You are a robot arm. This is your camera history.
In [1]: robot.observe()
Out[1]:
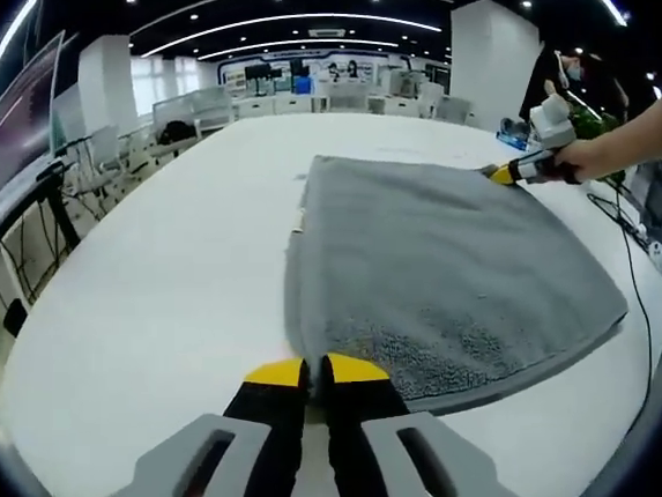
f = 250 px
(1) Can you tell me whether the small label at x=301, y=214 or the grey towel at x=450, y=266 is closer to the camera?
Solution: The grey towel.
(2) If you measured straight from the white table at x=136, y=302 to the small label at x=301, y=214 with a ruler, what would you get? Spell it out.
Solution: One hundred seventy-seven millimetres.
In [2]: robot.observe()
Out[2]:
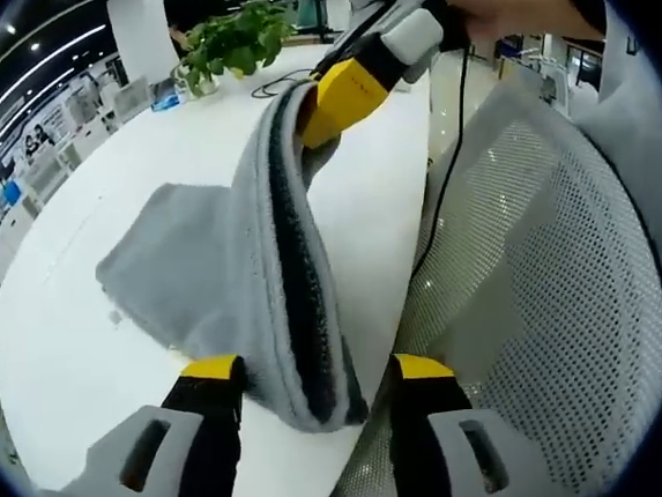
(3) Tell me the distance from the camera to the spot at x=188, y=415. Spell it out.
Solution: Fifty-two millimetres.
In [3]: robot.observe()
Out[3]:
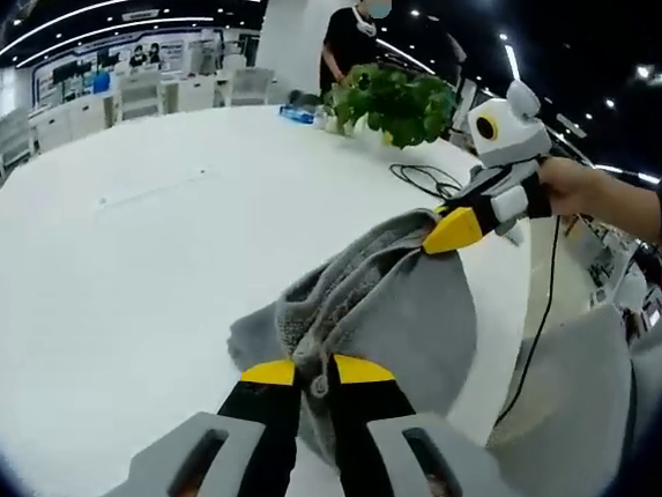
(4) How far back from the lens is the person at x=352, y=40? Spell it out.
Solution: One thousand one hundred eighty-four millimetres.
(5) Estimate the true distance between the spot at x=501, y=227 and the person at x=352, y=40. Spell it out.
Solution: One thousand six hundred ninety-one millimetres.
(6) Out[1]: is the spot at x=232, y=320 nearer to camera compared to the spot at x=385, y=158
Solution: Yes.
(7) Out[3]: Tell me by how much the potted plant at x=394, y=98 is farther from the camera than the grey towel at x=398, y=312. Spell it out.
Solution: Four hundred eighteen millimetres.
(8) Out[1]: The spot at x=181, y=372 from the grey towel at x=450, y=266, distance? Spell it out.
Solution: One hundred ninety-seven millimetres.
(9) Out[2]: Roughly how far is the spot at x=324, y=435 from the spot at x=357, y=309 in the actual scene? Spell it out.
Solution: One hundred seven millimetres.
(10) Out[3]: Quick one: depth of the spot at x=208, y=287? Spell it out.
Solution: Two hundred thirty-two millimetres.
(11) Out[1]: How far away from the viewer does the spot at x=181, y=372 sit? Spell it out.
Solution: One hundred ten millimetres.
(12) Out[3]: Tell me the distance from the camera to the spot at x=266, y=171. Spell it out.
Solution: Four hundred fifty-five millimetres.
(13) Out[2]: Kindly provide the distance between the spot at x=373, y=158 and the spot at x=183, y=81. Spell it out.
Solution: Seven hundred thirteen millimetres.
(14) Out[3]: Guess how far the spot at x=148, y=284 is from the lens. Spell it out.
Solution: Two hundred eleven millimetres.
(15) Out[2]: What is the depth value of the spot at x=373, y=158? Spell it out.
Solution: Three hundred twenty-seven millimetres.
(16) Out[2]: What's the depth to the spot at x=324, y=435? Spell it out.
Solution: One hundred thirty-eight millimetres.
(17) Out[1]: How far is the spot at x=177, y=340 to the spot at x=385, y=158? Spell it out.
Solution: Four hundred three millimetres.
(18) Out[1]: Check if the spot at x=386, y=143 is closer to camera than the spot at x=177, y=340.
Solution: No.
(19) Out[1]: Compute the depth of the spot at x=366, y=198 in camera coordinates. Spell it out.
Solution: Two hundred fifty-five millimetres.
